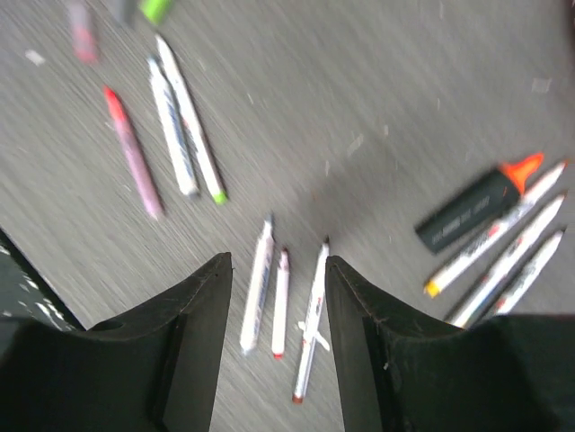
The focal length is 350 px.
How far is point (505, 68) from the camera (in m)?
0.250
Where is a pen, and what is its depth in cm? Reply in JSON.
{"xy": [130, 148], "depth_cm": 26.7}
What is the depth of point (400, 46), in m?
0.253
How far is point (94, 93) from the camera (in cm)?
27.3
